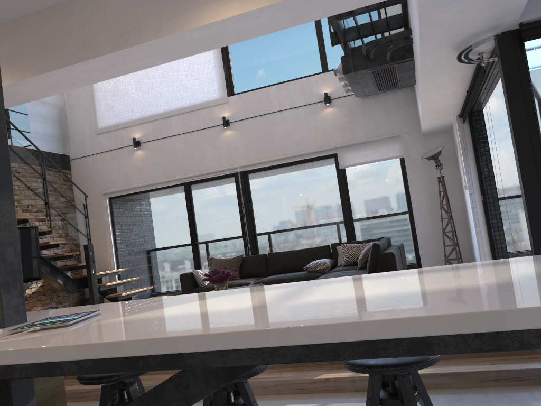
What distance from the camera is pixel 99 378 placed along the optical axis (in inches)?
74.2

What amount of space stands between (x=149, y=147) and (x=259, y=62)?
240 centimetres

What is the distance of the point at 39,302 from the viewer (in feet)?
24.7

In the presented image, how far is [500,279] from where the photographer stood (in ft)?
3.54

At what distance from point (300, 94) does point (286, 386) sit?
5101mm

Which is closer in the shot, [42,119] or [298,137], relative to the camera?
[298,137]

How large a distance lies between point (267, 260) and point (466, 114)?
3377 mm

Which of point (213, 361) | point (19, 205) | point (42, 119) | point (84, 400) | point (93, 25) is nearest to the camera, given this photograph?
point (213, 361)

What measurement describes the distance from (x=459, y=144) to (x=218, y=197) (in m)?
3.85

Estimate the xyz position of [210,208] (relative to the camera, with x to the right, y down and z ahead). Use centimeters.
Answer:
(-102, -4, 788)

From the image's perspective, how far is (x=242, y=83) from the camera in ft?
25.3

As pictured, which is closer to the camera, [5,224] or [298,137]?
[5,224]

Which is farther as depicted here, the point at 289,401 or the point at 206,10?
the point at 289,401

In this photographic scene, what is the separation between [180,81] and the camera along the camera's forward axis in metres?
7.99

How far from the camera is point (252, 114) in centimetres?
758

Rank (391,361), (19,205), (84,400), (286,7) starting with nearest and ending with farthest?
(391,361)
(286,7)
(84,400)
(19,205)

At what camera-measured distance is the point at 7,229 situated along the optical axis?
63.9 inches

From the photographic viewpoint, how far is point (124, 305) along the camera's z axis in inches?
69.4

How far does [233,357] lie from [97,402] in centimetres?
331

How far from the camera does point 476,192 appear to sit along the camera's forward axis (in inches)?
221

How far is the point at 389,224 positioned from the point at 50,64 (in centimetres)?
513

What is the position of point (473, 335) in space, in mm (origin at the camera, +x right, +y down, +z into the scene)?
(339, 210, 784)

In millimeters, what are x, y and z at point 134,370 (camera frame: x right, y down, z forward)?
(-287, 339, 988)
